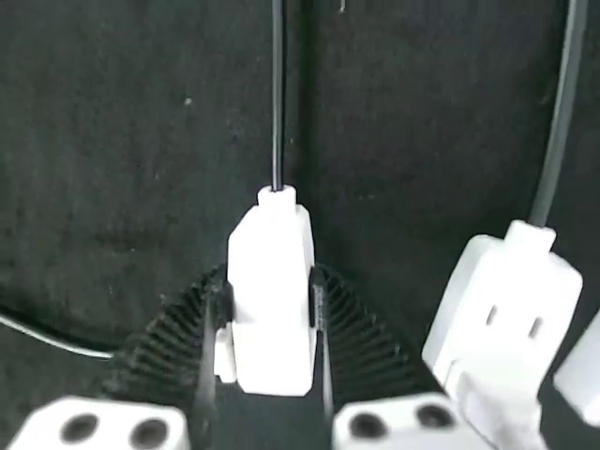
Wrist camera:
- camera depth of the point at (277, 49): 0.109 meters
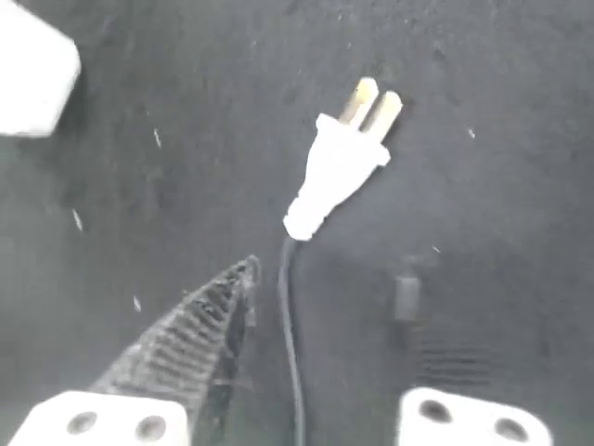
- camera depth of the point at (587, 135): 0.138 meters
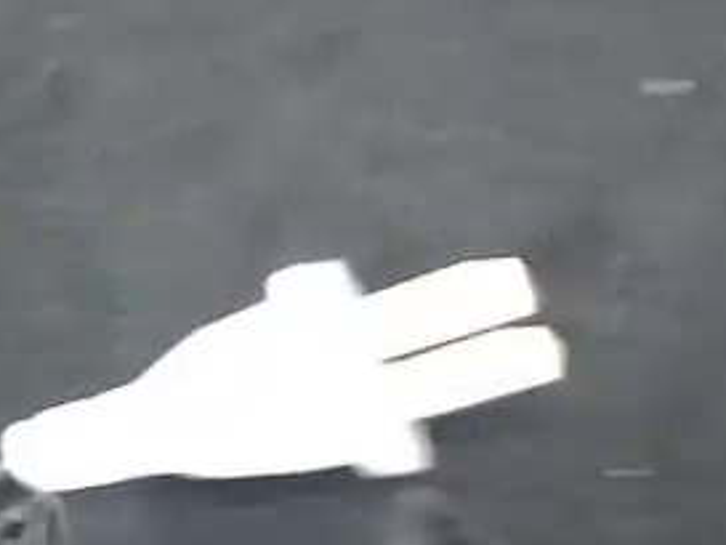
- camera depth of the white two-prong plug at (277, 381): 0.128 meters
